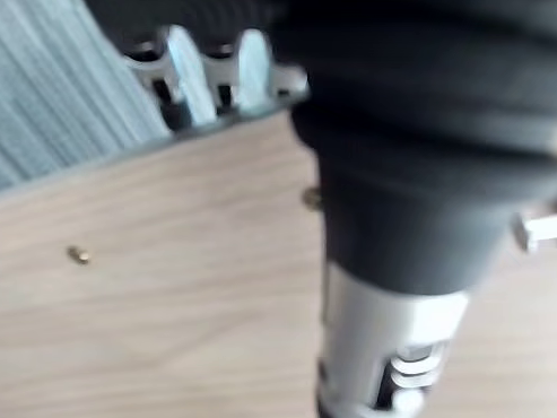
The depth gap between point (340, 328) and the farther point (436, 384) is 8 cm.
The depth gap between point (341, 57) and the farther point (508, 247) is 5 cm.
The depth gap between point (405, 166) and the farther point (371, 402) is 3 cm.
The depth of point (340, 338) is 7 cm.
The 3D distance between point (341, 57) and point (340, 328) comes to 5 cm.
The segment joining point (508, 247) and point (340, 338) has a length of 6 cm.
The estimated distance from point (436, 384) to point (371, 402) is 9 cm.
